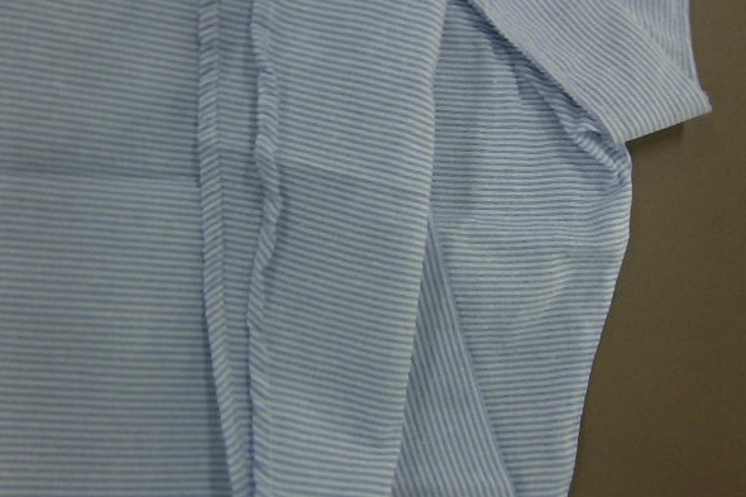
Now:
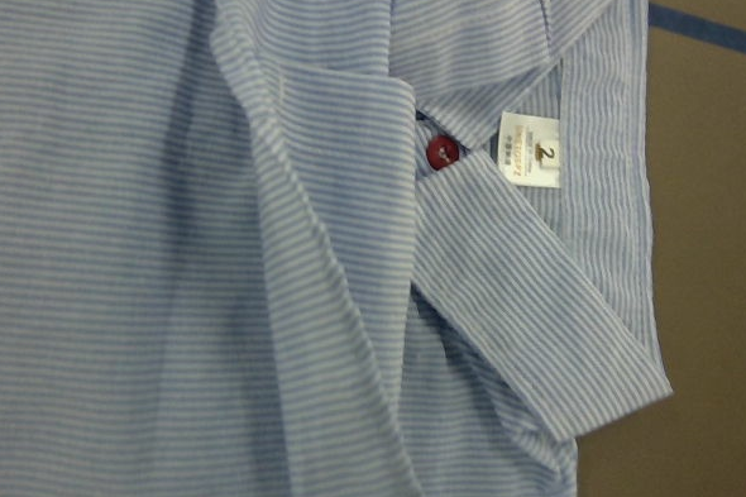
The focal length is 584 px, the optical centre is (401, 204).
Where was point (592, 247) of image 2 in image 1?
[636, 2]
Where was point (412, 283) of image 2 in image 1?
[488, 13]
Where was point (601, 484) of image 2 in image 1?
[653, 195]
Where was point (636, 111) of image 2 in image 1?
out of view
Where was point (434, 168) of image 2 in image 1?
out of view
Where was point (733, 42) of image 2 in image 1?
out of view
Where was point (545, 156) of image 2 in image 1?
out of view
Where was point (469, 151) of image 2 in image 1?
out of view
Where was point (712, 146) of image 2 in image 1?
out of view
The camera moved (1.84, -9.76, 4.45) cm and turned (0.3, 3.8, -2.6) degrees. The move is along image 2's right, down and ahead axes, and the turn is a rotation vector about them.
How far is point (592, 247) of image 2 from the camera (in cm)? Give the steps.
Match in image 1: (636, 2)
Lens distortion: small
With the camera's turn undone = (636, 2) rotated by (-0.3, -3.8, 2.6) degrees = (600, 20)
Disparity in y = 20 - 247 = -227 px
Pixels from centre = 20 - 204 = -184 px
Depth = (focal length · move down - pixels from centre · move ahead) / disparity = (584 · (-9.76) - (-184) · 4.45) / (-227) = (-5699.84 - (-818.8)) / (-227) = -4881.04 / (-227) = 21.5 cm
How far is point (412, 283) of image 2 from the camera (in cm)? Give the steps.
Match in image 1: (488, 13)
Lens distortion: small
With the camera's turn undone = (488, 13) rotated by (-0.3, -3.8, 2.6) degrees = (457, 21)
Disparity in y = 21 - 283 = -262 px
Pixels from centre = 21 - 204 = -183 px
Depth = (focal length · move down - pixels from centre · move ahead) / disparity = (584 · (-9.76) - (-183) · 4.45) / (-262) = (-5699.84 - (-814.35)) / (-262) = -4885.49 / (-262) = 18.6 cm
